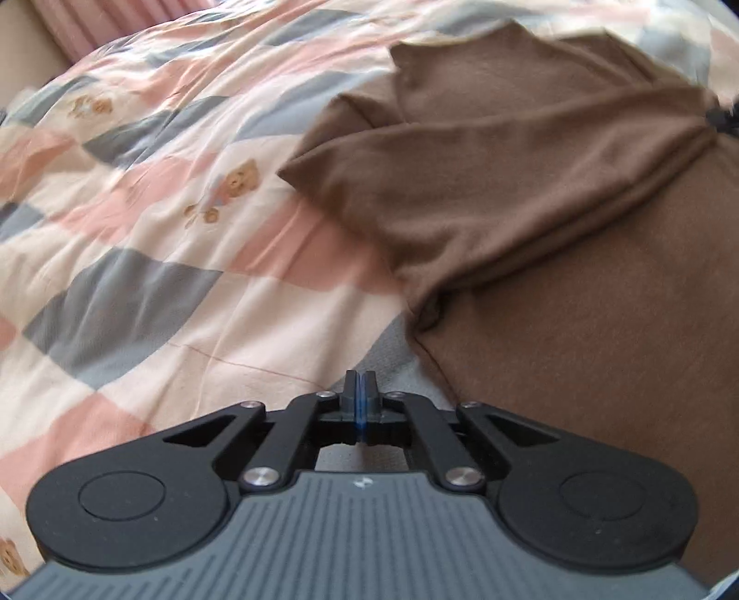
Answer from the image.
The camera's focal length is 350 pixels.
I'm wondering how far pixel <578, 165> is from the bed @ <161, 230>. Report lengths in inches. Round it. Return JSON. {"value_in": 13}
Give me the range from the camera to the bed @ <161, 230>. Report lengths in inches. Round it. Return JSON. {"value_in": 10}
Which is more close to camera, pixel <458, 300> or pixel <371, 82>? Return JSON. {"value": "pixel <458, 300>"}
